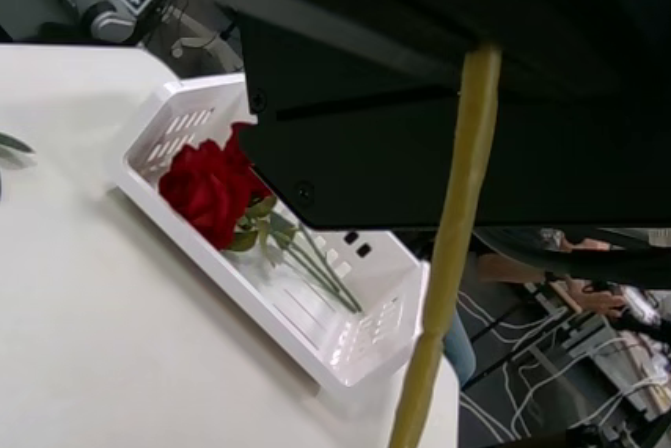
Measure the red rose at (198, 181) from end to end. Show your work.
Actual size ≈ 9.0 cm
Edge pixels: (173, 161), (240, 215)
Size in the image = √((240 - 173)² + (215 - 161)²) = 86 px
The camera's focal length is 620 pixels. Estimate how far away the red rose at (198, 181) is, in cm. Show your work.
Distance from the camera = focal length · actual size / size in the image = 620 · 9.0 / 86 = 64.9 cm
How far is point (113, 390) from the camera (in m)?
0.459
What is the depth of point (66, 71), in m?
0.723
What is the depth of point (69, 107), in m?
0.675
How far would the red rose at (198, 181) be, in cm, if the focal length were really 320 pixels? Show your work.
Distance from the camera = focal length · actual size / size in the image = 320 · 9.0 / 86 = 33.5 cm
